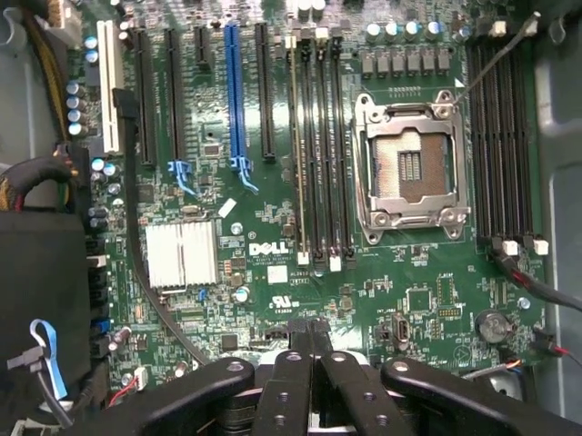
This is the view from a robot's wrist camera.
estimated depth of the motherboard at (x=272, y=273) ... 24.6 centimeters.
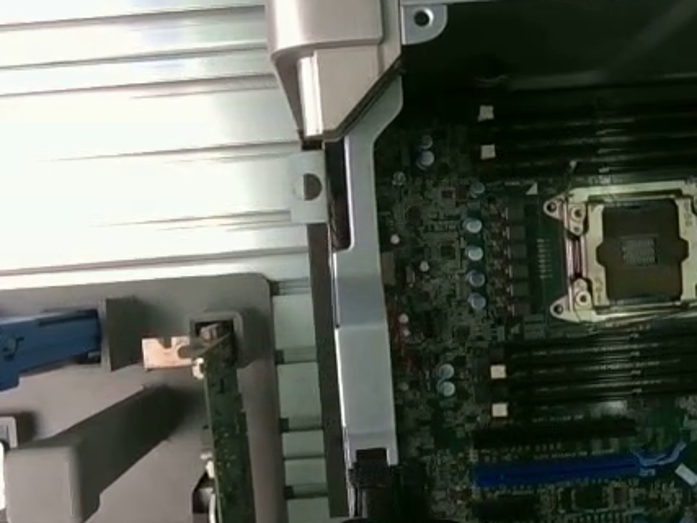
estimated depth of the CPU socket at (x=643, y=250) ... 35.0 centimeters.
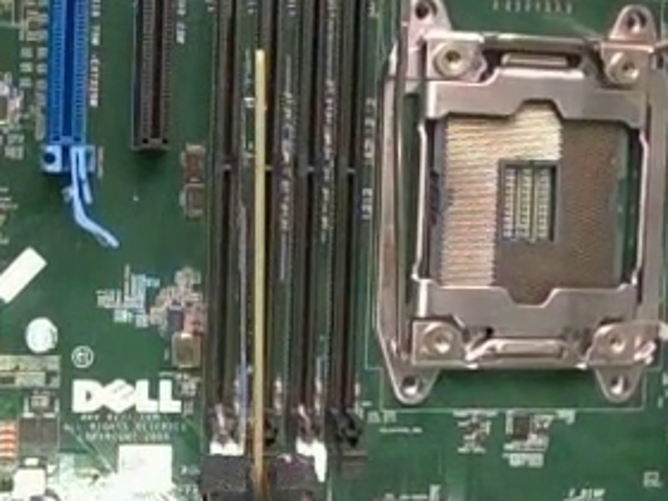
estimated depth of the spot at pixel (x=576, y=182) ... 24.8 centimeters.
